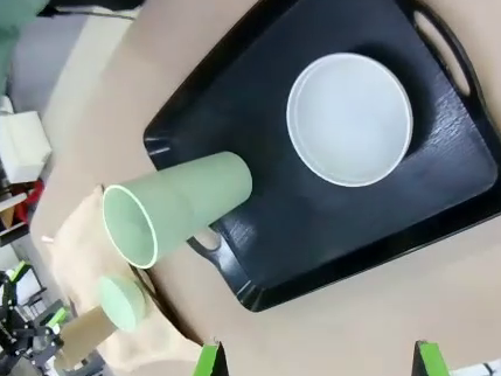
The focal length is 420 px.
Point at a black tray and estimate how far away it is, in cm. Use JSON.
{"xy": [460, 194], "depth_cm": 37.2}
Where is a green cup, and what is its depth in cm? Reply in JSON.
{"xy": [173, 216], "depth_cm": 38.0}
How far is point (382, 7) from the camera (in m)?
0.335
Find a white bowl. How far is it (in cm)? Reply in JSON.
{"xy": [349, 118], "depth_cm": 38.2}
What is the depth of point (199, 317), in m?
0.673
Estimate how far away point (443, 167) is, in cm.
37.1
